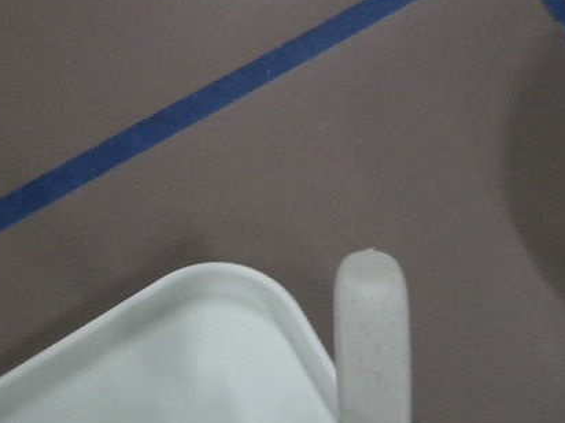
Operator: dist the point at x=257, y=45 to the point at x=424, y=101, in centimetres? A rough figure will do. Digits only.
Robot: 7
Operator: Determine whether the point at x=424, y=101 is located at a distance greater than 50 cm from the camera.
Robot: No
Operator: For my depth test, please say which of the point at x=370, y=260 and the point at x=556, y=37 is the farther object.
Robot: point at x=556, y=37
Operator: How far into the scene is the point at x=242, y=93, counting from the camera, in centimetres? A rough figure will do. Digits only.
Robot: 25
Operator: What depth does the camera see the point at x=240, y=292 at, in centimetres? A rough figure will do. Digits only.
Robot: 24
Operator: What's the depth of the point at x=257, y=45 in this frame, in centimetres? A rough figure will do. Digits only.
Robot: 26
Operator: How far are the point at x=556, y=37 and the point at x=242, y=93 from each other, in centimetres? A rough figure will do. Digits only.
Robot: 14
